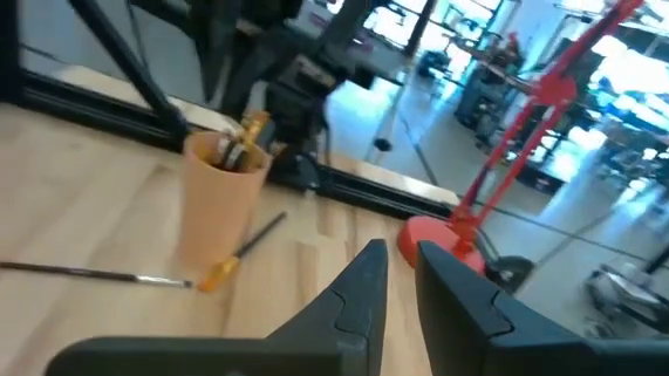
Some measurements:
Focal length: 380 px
Looking down the gripper's axis, the fingertips are behind the orange collar at (x=238, y=253) by 11.8 inches.
Looking down the gripper's axis, the fingertips are behind the orange cup at (x=227, y=205) by 9.7 inches.
Measured against the claw, the orange cup at (x=227, y=205) lies left.
Compared with the jaws, the orange collar at (x=238, y=253) is off to the left.
